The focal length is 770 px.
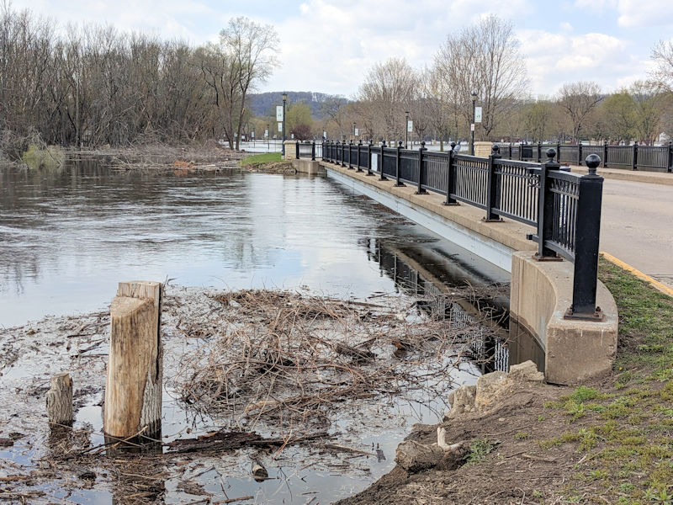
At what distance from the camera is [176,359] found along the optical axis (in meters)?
6.97

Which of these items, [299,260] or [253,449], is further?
[299,260]

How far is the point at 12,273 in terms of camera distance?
10.8 m

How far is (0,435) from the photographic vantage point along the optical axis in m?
5.24

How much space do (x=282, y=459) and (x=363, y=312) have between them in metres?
3.65

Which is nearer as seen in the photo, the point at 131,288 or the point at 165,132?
the point at 131,288

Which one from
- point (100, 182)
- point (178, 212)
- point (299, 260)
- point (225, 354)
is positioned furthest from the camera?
point (100, 182)

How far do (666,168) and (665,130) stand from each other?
156 feet

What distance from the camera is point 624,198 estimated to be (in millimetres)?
19531

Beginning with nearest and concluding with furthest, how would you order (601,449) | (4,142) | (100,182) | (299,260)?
(601,449) < (299,260) < (100,182) < (4,142)

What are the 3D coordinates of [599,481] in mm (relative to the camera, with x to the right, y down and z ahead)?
(1231, 1074, 3602)

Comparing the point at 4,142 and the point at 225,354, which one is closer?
the point at 225,354

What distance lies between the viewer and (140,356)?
514cm

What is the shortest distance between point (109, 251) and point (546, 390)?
355 inches

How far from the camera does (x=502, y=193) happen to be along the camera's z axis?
10.9 m

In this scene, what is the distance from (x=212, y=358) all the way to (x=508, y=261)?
16.9 ft

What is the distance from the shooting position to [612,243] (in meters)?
11.4

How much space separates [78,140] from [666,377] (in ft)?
217

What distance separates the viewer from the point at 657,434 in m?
4.01

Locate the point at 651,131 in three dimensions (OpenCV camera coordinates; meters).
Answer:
(32.39, -12.41, 79.06)

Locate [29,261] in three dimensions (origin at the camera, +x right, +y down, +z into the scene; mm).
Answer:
(-4705, 135, 11766)

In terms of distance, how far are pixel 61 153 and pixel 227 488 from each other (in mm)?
43710

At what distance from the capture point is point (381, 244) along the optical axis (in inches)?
544
